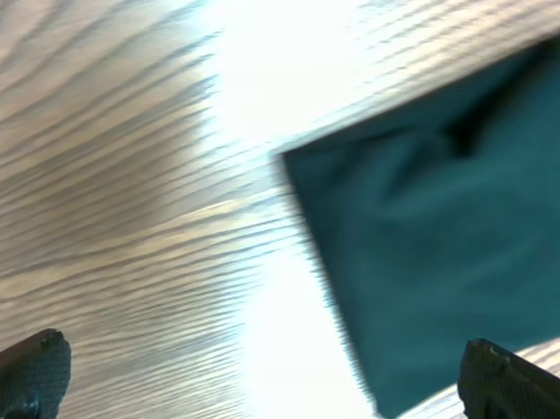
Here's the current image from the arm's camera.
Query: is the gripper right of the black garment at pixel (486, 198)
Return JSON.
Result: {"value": false}
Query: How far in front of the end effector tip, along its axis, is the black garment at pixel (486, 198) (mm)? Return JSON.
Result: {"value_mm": 149}
